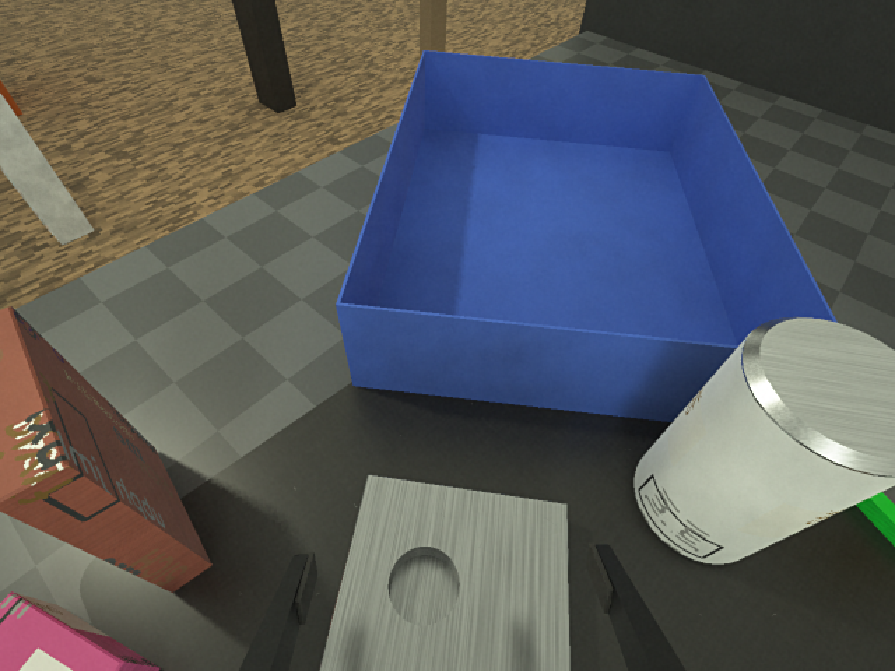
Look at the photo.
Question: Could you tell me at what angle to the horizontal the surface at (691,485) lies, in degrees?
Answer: 90

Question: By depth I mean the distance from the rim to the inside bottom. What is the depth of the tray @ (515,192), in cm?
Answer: 7.4

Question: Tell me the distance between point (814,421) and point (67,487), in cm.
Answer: 23.5

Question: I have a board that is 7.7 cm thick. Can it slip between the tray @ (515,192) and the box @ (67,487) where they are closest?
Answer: yes

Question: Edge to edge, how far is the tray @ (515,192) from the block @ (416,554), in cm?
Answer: 6.4

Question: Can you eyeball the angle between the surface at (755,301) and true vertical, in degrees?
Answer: 0

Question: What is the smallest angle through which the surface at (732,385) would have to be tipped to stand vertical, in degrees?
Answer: 0

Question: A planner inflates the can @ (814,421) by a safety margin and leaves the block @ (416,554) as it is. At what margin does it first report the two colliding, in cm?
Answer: 4.4

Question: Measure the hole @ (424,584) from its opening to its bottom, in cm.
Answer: 1.6

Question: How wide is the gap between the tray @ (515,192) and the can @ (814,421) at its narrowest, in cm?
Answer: 1.6

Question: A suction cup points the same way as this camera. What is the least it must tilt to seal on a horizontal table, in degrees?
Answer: 39

